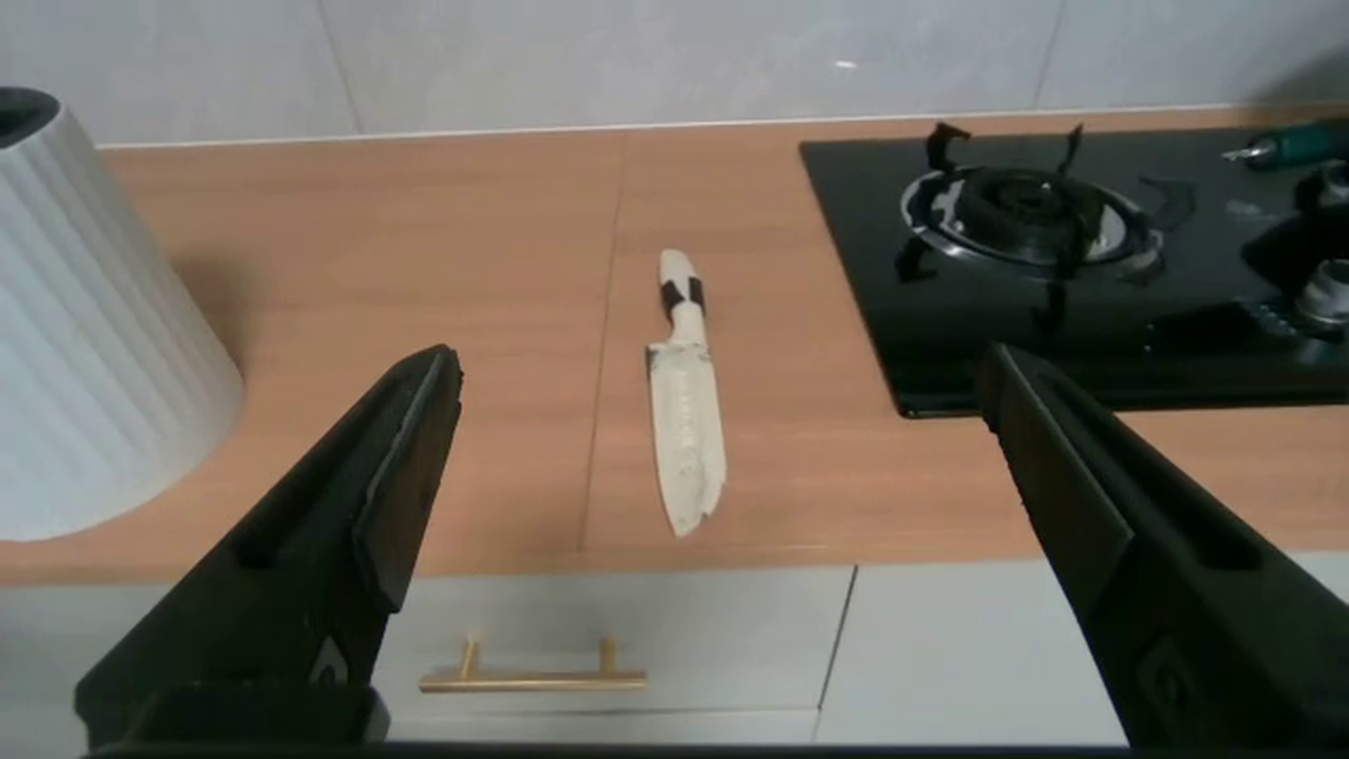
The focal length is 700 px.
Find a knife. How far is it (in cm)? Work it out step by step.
Location: (686, 401)
Opposite edges: (649, 396), (716, 388)
Size in pixels = √((716 - 649)² + (396 - 388)²) = 67 px
Actual size ≈ 4.0 cm
Distance from the camera = focal length · actual size / size in pixels = 700 · 4.0 / 67 = 41.8 cm
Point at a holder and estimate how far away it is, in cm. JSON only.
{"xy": [85, 317], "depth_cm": 34.9}
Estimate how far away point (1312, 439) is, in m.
0.391
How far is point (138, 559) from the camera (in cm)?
36.5
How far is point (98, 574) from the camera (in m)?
0.363
